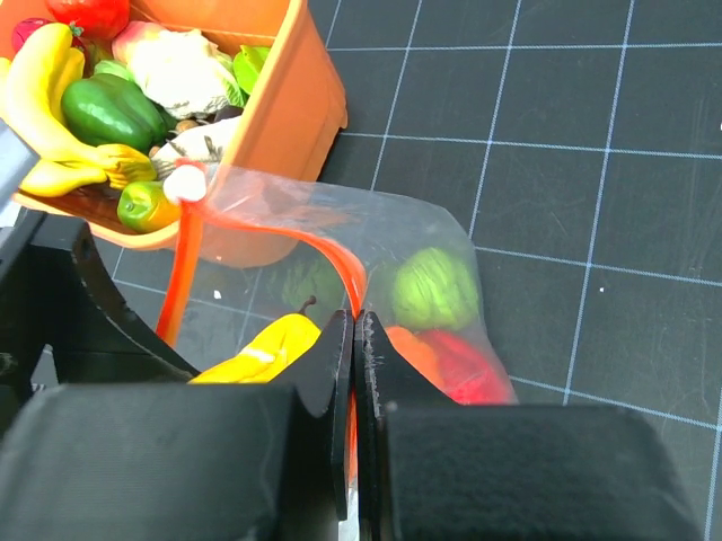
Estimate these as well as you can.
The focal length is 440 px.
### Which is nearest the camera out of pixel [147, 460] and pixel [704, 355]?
pixel [147, 460]

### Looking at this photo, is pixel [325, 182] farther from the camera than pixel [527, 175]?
yes

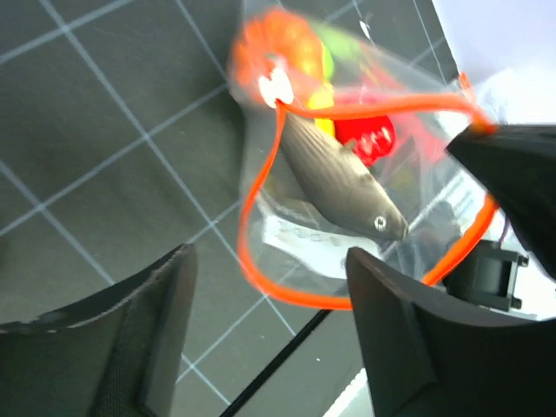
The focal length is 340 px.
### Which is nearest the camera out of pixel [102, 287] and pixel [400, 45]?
pixel [102, 287]

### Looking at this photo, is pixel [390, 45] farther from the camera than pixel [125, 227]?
yes

